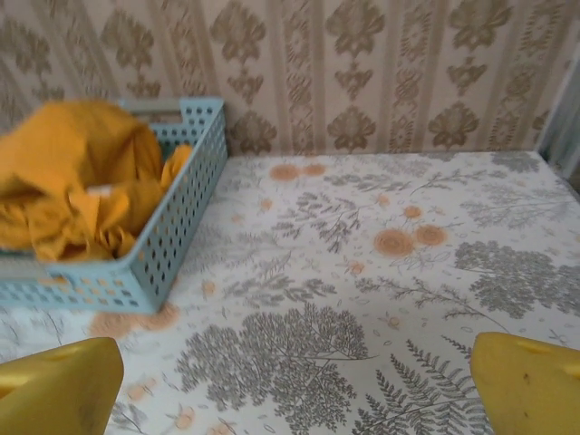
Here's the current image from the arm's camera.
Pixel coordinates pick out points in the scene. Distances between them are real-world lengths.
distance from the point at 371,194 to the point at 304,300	6.7 inches
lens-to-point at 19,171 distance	10.8 inches
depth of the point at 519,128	19.3 inches
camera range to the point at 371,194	16.9 inches
